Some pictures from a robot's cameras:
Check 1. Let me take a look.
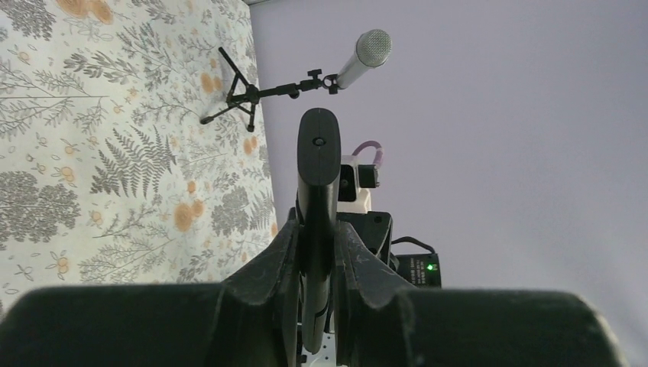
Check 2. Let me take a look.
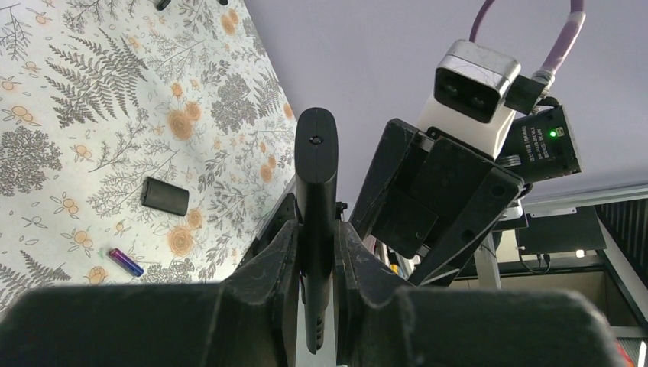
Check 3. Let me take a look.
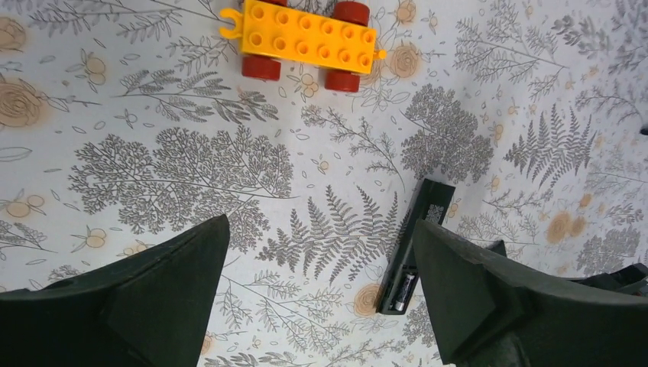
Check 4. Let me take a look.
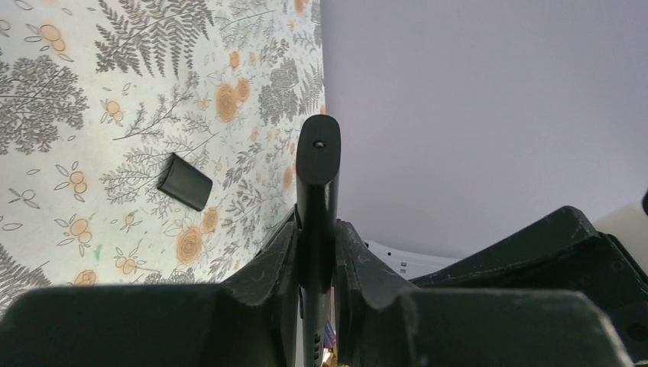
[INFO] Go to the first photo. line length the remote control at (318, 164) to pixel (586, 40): 34 inches
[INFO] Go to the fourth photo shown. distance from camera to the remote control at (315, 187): 4 inches
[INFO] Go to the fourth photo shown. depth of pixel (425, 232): 34 inches
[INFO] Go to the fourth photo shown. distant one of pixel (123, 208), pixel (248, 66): pixel (248, 66)
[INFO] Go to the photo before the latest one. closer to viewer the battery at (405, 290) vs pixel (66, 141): pixel (66, 141)
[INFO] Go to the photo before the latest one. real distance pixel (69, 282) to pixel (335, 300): 11 inches
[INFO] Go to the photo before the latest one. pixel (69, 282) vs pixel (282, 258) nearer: pixel (69, 282)
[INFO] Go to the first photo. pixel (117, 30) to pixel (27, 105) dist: 7 inches
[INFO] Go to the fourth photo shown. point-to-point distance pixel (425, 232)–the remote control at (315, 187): 32 inches
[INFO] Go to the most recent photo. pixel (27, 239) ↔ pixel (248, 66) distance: 12 inches
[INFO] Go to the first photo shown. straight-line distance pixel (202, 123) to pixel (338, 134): 22 inches
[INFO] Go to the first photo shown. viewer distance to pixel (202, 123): 24 inches
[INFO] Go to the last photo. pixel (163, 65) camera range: 12 inches
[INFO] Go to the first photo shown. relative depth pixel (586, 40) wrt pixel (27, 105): 15 inches
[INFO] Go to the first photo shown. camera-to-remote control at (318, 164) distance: 4 inches
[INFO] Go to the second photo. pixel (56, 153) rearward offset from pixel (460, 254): 4 inches
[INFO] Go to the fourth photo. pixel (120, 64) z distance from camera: 10 inches
